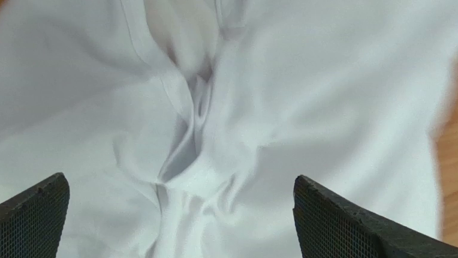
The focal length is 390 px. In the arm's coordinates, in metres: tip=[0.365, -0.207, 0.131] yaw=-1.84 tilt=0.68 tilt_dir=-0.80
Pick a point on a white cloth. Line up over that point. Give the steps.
White cloth: at (217, 53)
Where the gripper would land: (114, 114)
Error right in the image ≈ 0.071 m
Error up in the image ≈ 0.037 m
Image right, in the arm's axes = (cos(yaw), sin(yaw)) = (cos(-1.84), sin(-1.84)) = (-0.266, -0.964)
Image up, in the arm's axes = (-sin(yaw), cos(yaw)) = (0.964, -0.266)
Move = error right × image right + error up × image up = 0.071 × (-0.266, -0.964) + 0.037 × (0.964, -0.266) = (0.017, -0.078) m
New position = tip + move = (0.365, -0.207) + (0.017, -0.078) = (0.382, -0.285) m
Distance to move = √(0.017² + (-0.078)²) = 0.080 m
Lined up to begin with (within 0.02 m)? 0.080 ≥ 0.02, so no
